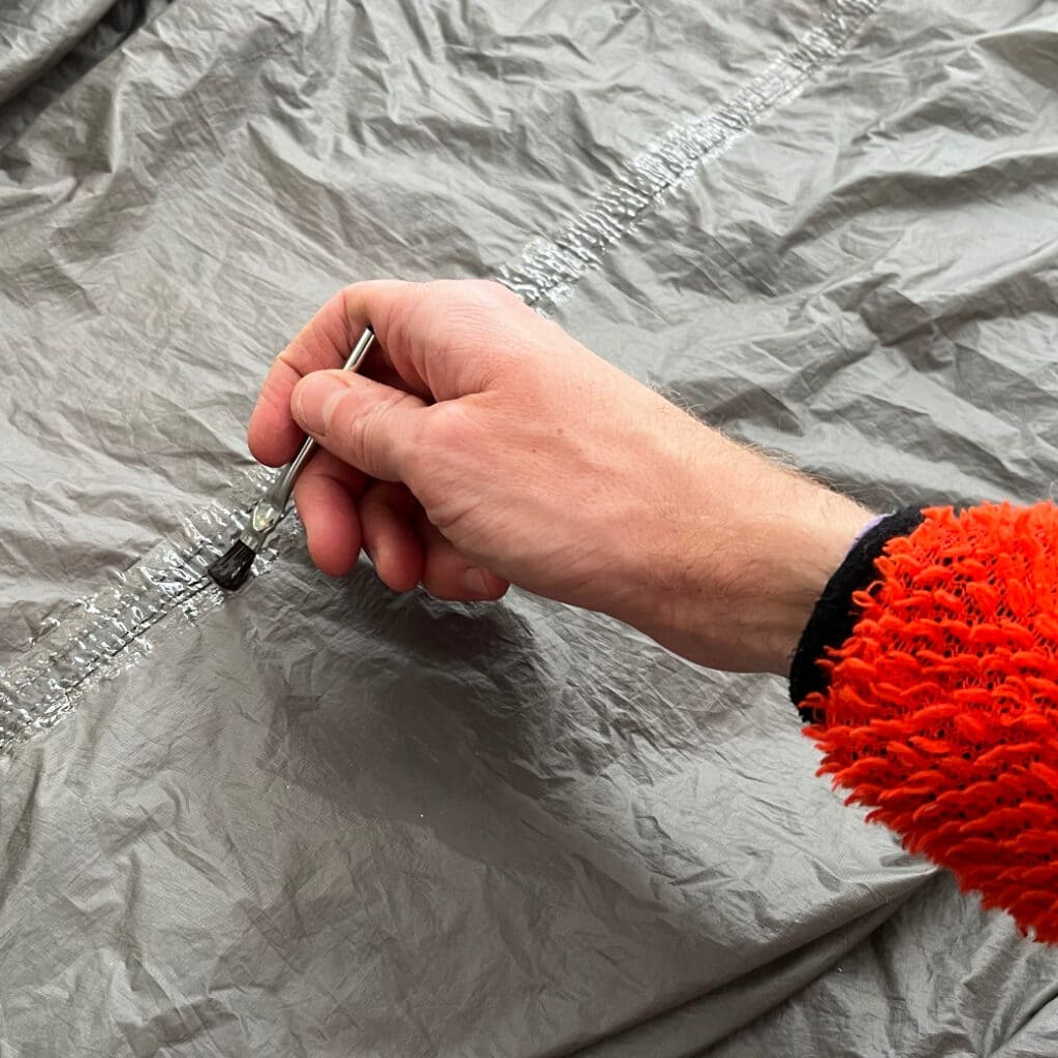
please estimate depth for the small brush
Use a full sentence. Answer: The small brush has a depth from the camera of 59.1 centimetres.
